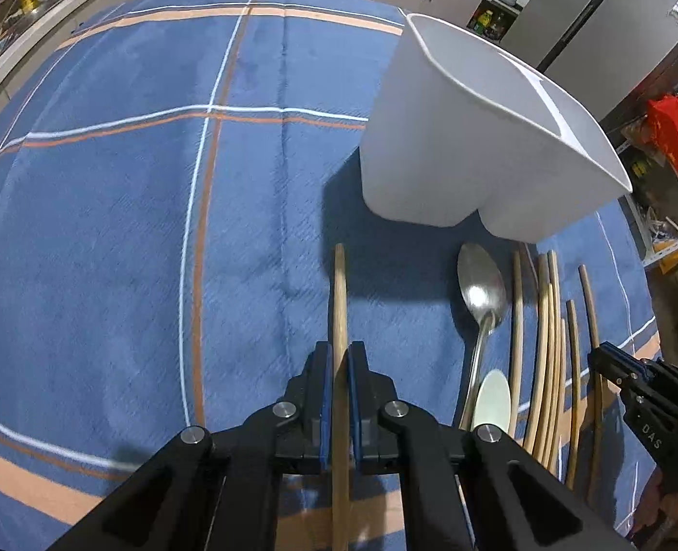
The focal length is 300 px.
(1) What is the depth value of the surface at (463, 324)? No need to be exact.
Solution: approx. 15 cm
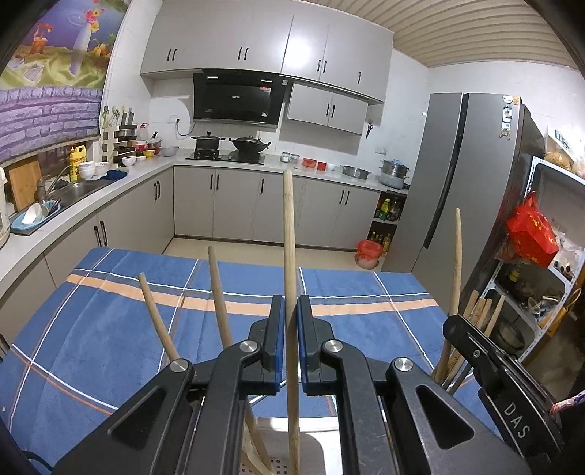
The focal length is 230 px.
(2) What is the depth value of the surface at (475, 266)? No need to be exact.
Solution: approx. 103 cm
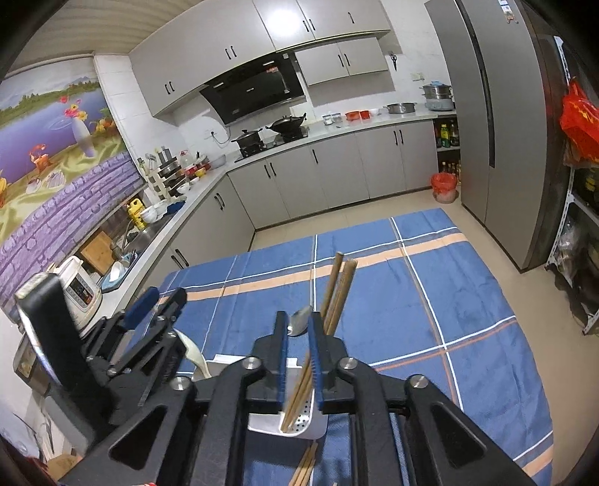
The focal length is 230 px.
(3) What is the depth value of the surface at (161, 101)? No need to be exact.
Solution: approx. 162 cm
